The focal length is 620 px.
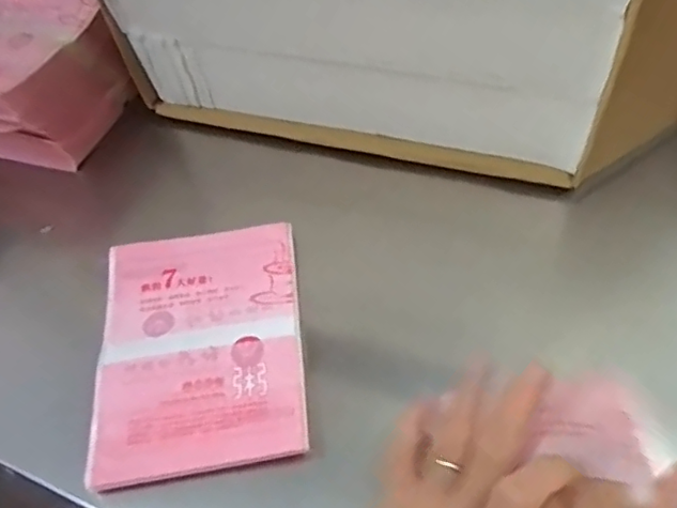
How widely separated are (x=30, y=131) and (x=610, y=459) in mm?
448

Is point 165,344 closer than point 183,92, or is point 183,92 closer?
point 165,344

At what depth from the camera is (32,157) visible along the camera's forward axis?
525 mm

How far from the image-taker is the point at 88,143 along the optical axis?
0.52 meters

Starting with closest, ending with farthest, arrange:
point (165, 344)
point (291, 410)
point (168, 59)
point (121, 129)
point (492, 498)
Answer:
point (492, 498), point (291, 410), point (165, 344), point (168, 59), point (121, 129)

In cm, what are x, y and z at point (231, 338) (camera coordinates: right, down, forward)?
(-6.6, 5.3, 39.4)

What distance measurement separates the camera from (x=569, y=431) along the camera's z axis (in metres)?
0.32

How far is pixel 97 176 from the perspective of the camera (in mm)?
543

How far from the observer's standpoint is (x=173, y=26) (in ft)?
1.56

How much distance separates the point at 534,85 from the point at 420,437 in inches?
12.93

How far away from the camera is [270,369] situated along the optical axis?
380mm

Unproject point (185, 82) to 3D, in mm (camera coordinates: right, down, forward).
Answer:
(-124, -139, 512)

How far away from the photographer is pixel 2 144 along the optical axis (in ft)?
1.70

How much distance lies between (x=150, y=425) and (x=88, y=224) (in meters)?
0.29

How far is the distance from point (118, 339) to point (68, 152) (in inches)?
7.37

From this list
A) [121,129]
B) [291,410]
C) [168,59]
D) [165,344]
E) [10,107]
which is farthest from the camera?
[121,129]

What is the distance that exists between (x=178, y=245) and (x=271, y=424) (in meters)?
0.15

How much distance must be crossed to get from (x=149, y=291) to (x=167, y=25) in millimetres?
203

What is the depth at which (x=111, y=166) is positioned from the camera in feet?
1.78

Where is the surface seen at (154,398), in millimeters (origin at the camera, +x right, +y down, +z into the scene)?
(-108, 86, 376)

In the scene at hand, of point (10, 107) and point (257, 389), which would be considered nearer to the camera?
point (257, 389)

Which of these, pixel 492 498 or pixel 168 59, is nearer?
pixel 492 498

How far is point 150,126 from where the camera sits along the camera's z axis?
1.751 ft
